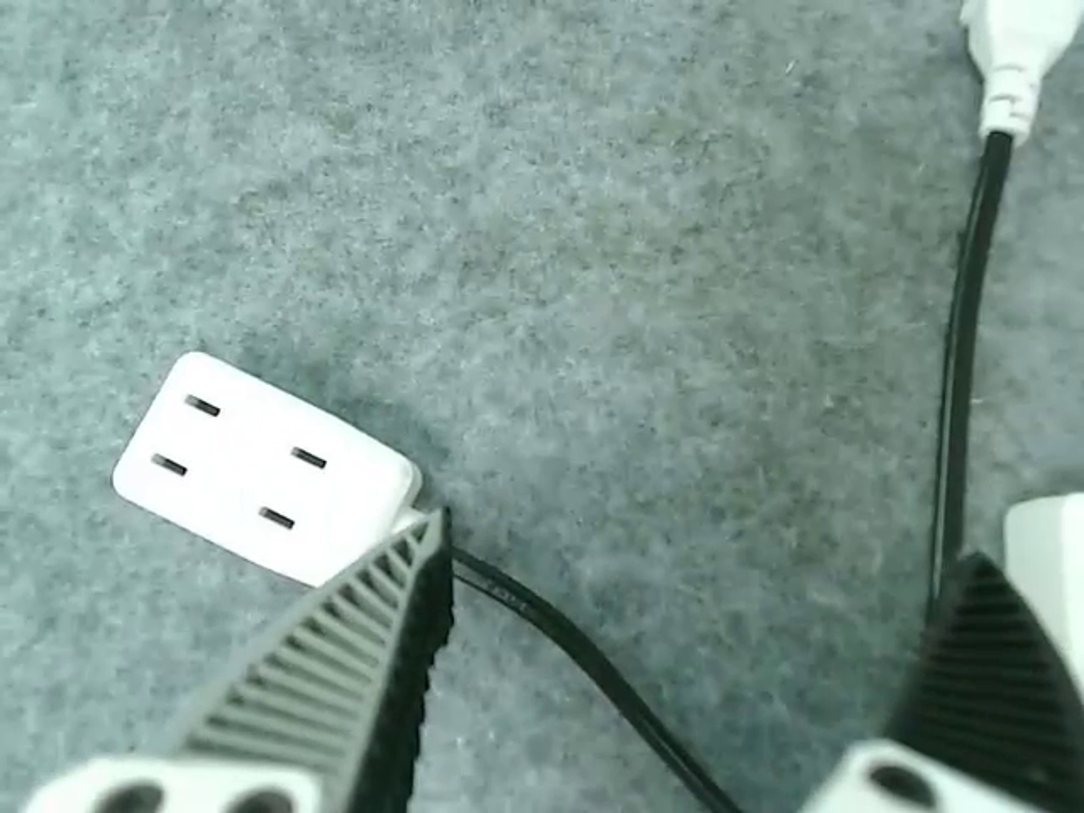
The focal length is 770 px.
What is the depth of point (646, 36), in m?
0.131
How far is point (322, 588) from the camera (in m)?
0.106
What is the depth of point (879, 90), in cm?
12.9
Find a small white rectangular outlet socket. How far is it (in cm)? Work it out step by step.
Position in the image: (231, 458)
Opposite edges: (146, 415), (385, 535)
Span in the image = √((385 - 146)² + (535 - 415)²) = 267 px
Actual span ≈ 4.0 cm
Depth = focal length × actual span / span in the image = 770 × 4.0 / 267 = 11.5 cm
